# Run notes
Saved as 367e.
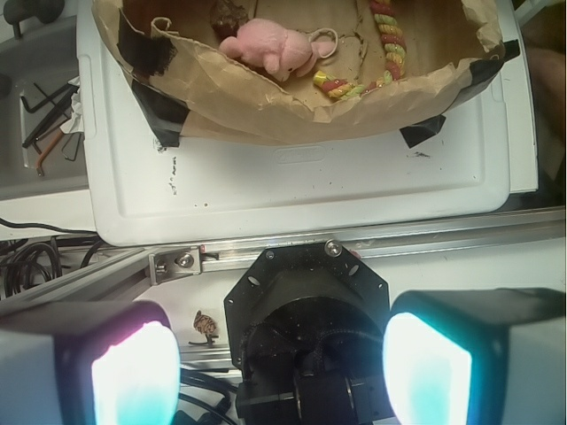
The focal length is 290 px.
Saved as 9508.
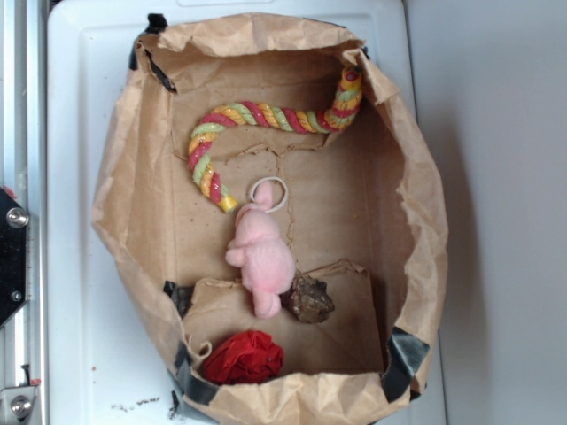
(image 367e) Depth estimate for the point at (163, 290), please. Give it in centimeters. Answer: 33
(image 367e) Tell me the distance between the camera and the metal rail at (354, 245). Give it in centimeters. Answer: 29
